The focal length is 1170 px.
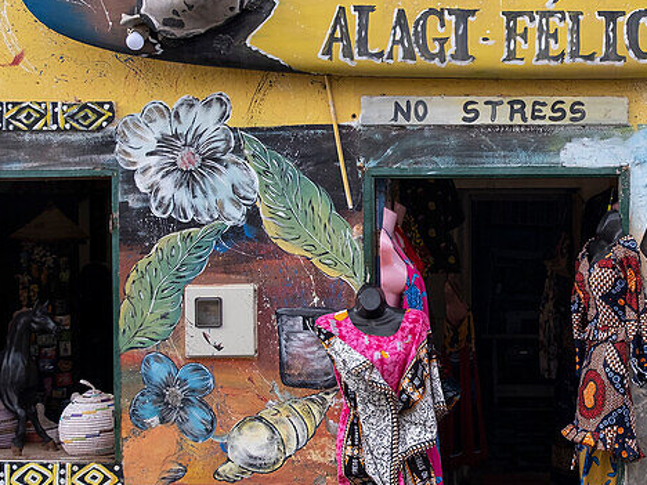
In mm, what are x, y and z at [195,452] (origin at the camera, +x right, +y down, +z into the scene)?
(-574, 961, 5506)

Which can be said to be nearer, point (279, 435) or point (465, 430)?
point (279, 435)

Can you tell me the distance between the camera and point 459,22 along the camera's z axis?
17.1ft

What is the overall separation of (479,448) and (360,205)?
3.49 metres

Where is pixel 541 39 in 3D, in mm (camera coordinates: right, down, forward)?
(974, -913, 5172)

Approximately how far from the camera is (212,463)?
5.50m

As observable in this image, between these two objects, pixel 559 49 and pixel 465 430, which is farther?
pixel 465 430

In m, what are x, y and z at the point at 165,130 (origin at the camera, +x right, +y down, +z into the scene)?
(-0.71, -0.51, 5.50)

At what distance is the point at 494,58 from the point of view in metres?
5.21

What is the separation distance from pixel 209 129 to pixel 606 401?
2.19m

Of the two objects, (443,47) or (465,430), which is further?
(465,430)

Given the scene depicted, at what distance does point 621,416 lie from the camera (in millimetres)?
5113

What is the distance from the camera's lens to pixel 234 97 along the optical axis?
5458 mm

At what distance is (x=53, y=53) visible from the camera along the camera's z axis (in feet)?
18.3

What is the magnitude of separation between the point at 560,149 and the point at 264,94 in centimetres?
138

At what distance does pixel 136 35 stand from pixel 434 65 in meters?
1.31

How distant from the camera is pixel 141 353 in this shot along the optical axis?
5514mm

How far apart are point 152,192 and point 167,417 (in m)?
1.03

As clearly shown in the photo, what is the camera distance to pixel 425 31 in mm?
5242

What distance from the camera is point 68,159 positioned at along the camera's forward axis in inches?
218

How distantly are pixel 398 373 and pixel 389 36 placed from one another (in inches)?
59.3
